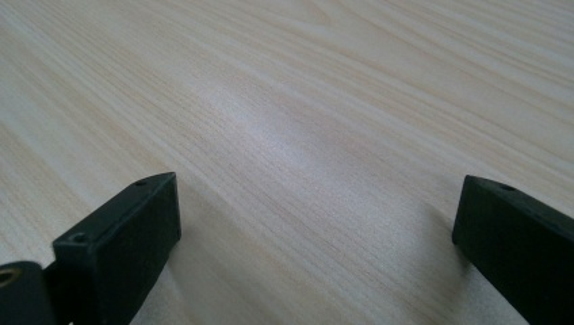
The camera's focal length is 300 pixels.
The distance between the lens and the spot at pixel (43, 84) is 0.130 m.
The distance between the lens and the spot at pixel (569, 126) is 0.119 m.
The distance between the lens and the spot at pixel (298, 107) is 0.123 m.
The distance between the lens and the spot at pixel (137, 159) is 0.113 m.
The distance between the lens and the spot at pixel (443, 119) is 0.121 m.
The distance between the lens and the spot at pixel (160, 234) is 0.073 m.
